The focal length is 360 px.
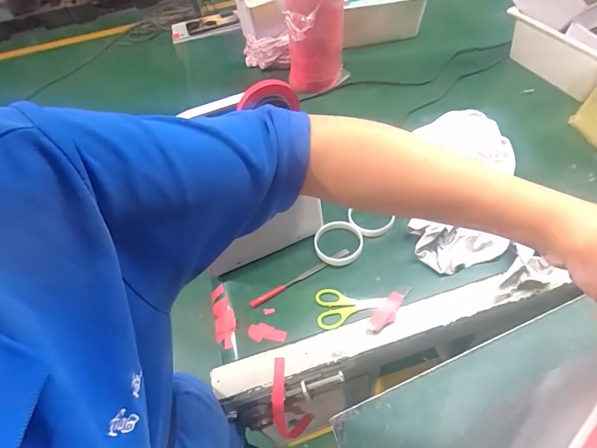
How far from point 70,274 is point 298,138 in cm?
16.7

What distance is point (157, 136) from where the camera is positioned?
0.226 metres

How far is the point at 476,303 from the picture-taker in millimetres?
537

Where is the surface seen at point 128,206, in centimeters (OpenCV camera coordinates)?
(-9.7, -1.0, 21.3)

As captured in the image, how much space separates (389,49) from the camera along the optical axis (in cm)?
97.4

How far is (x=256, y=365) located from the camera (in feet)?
1.732

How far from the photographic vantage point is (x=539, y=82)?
0.832 metres

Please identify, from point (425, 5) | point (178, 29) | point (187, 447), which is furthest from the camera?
point (178, 29)

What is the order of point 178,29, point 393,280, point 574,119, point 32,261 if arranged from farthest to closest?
point 178,29 → point 574,119 → point 393,280 → point 32,261

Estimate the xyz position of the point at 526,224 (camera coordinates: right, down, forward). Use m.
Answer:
(0.135, 0.000, 0.208)

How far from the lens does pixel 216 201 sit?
0.823 ft

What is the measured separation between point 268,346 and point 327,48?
0.660 metres

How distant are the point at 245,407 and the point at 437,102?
0.757 meters

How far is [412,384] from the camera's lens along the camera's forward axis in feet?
1.632

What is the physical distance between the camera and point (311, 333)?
0.550 metres

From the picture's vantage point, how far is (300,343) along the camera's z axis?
0.539m

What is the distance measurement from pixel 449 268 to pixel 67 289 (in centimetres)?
52.0

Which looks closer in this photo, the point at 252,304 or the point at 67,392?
the point at 67,392

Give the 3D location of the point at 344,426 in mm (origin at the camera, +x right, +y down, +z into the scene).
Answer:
(61, 267, 481)

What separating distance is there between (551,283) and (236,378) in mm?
489

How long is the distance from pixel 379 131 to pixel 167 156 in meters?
0.145

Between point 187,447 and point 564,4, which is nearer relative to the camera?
point 187,447

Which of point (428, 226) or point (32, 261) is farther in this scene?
point (428, 226)
